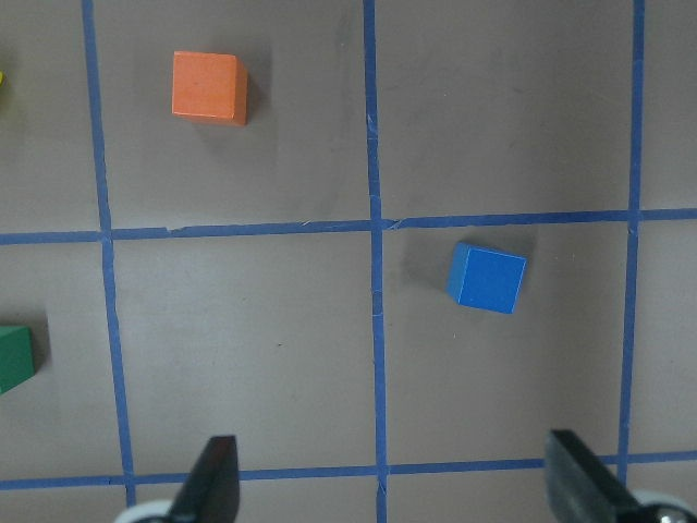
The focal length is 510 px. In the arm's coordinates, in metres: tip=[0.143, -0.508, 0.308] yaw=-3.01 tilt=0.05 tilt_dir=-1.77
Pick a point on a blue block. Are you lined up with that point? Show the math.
Blue block: pixel (485, 280)
Going straight down, the gripper lands at: (359, 301)
Offset right in the picture: about 0.103 m
Offset up in the picture: about 0.023 m
Picture right, in the arm's axes = (cos(yaw), sin(yaw)) = (cos(-3.01), sin(-3.01)) = (-0.991, -0.131)
Picture up, in the arm's axes = (-sin(yaw), cos(yaw)) = (0.131, -0.991)
Move = offset right * picture right + offset up * picture up = 0.103 * (-0.991, -0.131) + 0.023 * (0.131, -0.991) = (-0.099, -0.036) m
Target = tip + move = (0.143, -0.508) + (-0.099, -0.036) = (0.044, -0.544) m
Length of the move = sqrt((-0.099)^2 + (-0.036)^2) = 0.105 m
Lined up (within 0.02 m)? 0.105 >= 0.02, so no
